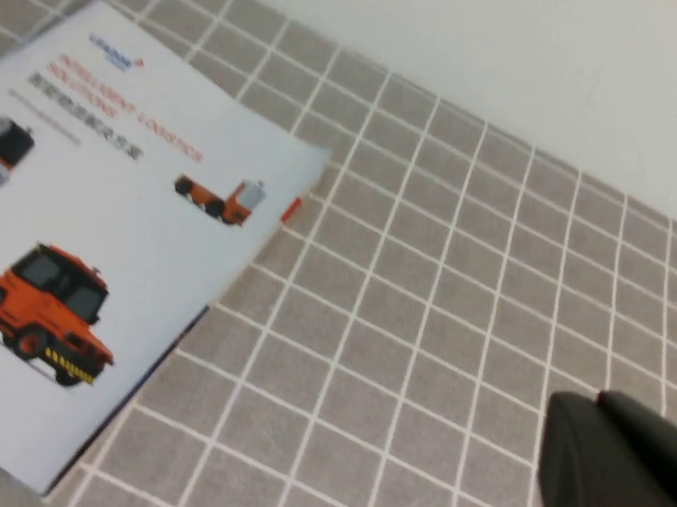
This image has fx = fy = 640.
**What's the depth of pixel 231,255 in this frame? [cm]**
41.2cm

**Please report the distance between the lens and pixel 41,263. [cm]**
36.5cm

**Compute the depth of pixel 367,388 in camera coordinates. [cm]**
39.9cm

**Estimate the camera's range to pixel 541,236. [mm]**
520mm

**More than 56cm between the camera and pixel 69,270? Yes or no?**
no

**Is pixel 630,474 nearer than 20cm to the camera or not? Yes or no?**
yes

